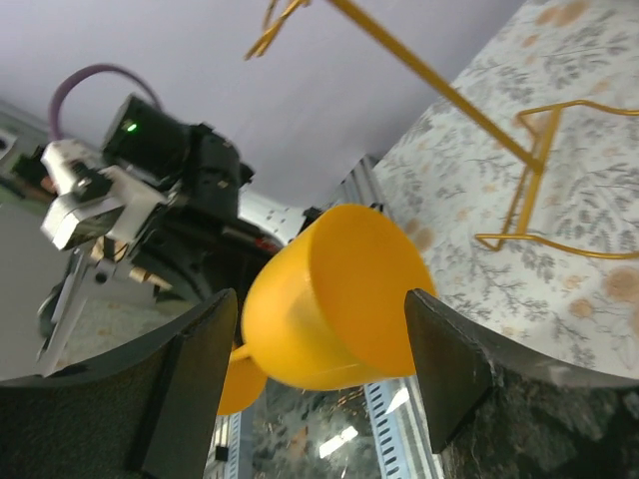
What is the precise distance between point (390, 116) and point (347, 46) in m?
0.158

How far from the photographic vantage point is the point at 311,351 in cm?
16.5

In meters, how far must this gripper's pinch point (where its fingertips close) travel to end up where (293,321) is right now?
0.027

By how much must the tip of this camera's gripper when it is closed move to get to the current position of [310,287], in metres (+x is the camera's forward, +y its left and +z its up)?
(0.010, 0.005, 0.001)

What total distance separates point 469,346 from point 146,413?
67 millimetres

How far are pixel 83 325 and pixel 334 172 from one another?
1.977 meters

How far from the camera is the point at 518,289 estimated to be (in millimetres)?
401

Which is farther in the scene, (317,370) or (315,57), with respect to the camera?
(315,57)

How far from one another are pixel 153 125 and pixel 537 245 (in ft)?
1.276

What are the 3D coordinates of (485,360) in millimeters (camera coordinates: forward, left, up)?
(77, -32, -23)

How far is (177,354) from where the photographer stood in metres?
0.087

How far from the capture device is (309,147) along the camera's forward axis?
789 mm

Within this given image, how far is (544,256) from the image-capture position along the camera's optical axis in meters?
0.393

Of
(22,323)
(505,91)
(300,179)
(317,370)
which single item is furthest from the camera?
(22,323)

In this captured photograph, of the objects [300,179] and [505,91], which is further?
[300,179]

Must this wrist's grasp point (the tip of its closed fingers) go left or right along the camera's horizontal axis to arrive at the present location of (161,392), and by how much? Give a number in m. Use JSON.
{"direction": "left", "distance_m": 0.032}

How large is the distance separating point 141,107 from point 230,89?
41.0 cm

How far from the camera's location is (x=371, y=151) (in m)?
0.810

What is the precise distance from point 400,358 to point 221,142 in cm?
29.7

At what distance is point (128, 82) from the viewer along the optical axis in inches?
26.11

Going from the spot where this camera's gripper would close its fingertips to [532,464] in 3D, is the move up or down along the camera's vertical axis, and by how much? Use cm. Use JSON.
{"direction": "down", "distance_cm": 1.8}

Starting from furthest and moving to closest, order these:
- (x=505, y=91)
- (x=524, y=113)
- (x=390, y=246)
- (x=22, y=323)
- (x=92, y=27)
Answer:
(x=22, y=323)
(x=92, y=27)
(x=505, y=91)
(x=524, y=113)
(x=390, y=246)

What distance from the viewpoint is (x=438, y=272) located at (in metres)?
0.502

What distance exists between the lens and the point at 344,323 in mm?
160

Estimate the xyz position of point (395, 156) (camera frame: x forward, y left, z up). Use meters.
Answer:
(0.712, -0.133, 0.160)

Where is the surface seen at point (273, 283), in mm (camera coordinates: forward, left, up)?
(183, 23, -19)
